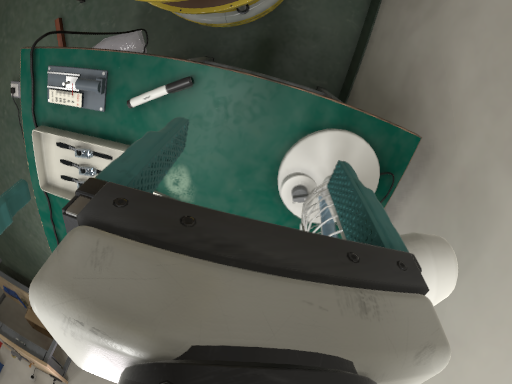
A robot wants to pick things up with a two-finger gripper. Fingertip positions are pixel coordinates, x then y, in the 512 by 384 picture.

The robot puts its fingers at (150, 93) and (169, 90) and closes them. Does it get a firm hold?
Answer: No

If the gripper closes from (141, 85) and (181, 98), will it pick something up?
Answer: Yes

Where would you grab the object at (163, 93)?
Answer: [[156, 82], [163, 101]]

